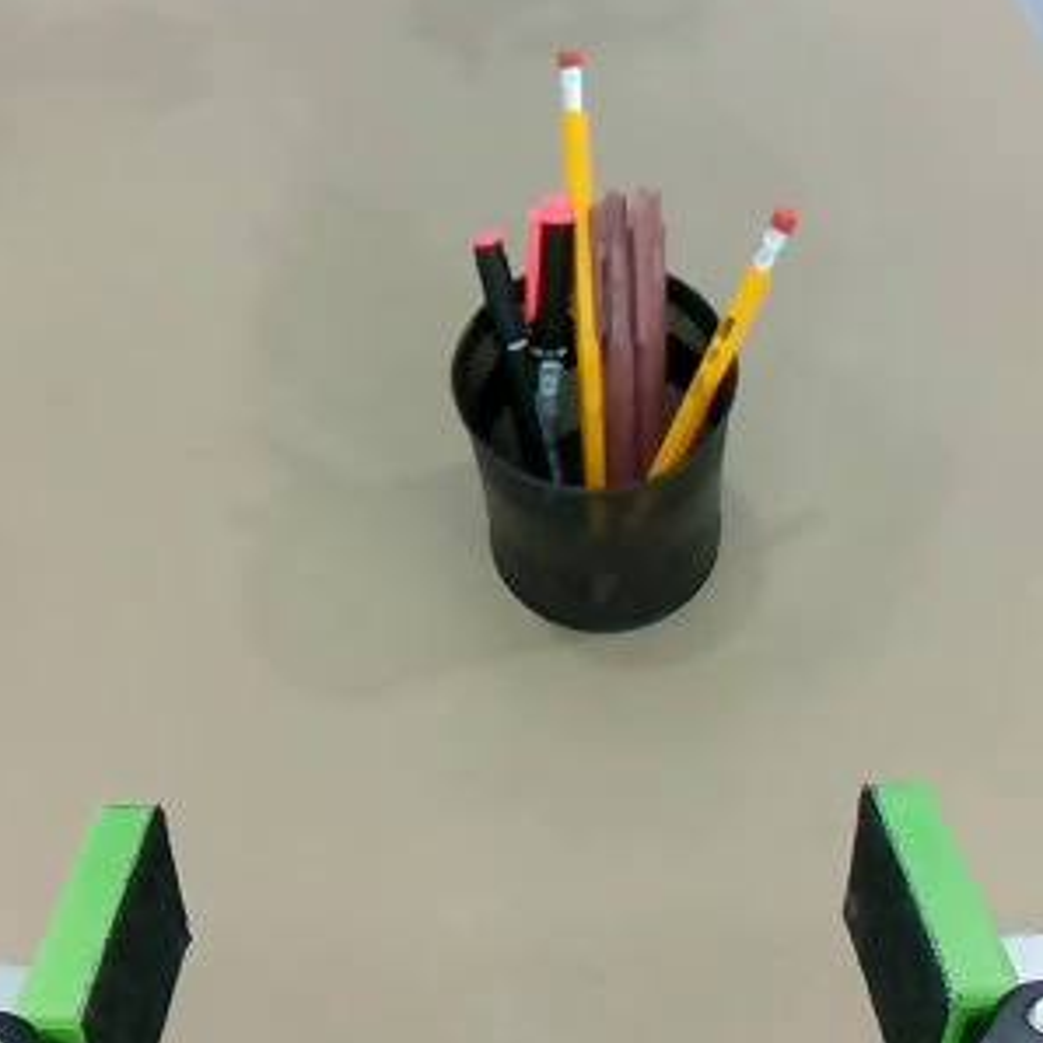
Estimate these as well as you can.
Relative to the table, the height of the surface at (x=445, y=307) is 0mm.
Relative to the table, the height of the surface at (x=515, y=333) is 89mm.
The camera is 400mm above the table.
